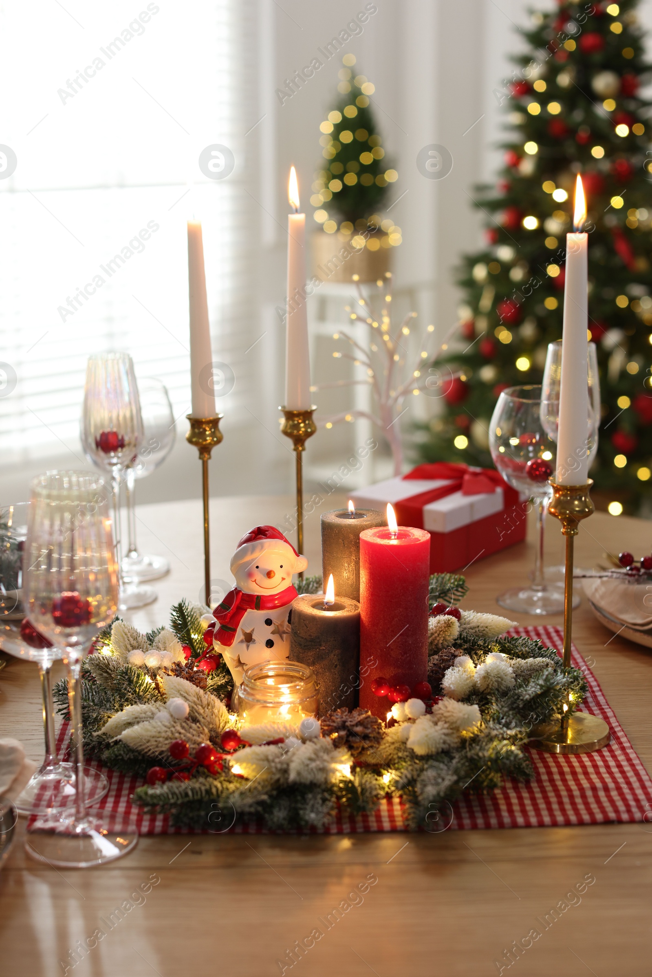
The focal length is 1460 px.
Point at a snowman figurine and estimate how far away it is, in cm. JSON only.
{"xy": [257, 602], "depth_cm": 103.0}
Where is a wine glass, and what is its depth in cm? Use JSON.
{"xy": [73, 627], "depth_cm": 87.6}
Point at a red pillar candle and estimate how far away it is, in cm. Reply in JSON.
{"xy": [393, 610], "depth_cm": 97.6}
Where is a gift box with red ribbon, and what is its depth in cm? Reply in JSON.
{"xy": [452, 510], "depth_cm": 135.5}
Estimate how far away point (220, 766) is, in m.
0.95
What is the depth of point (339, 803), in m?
0.93
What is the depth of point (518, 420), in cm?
129.6
